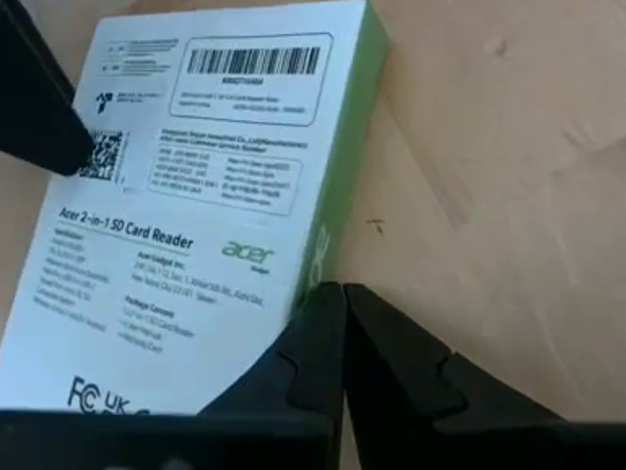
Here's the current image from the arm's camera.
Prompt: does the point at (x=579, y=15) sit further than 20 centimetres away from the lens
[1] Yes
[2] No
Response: [2]

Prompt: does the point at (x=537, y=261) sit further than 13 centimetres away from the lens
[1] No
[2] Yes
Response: [1]

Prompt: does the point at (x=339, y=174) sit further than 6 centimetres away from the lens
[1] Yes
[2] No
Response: [1]

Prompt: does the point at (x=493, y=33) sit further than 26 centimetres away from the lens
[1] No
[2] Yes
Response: [1]

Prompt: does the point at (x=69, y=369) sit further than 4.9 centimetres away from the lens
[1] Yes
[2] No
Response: [1]

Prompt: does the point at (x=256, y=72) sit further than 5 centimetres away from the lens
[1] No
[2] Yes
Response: [2]

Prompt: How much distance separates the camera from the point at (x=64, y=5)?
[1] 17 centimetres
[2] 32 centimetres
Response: [1]

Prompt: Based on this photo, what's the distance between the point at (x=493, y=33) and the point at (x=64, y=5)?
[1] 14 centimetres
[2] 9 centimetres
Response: [1]

